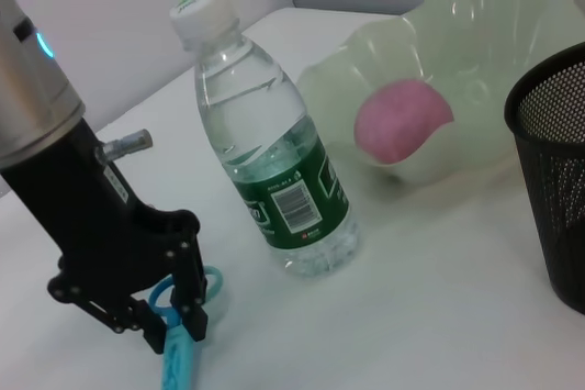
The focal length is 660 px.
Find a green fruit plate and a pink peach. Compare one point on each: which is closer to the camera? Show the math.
Green fruit plate: at (481, 66), depth ≈ 52.0 cm
Pink peach: at (403, 120), depth ≈ 42.7 cm
Compare the depths: 42.7 < 52.0
Closer to the camera: pink peach
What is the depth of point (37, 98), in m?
0.287
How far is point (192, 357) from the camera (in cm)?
41.8
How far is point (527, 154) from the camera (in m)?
0.276
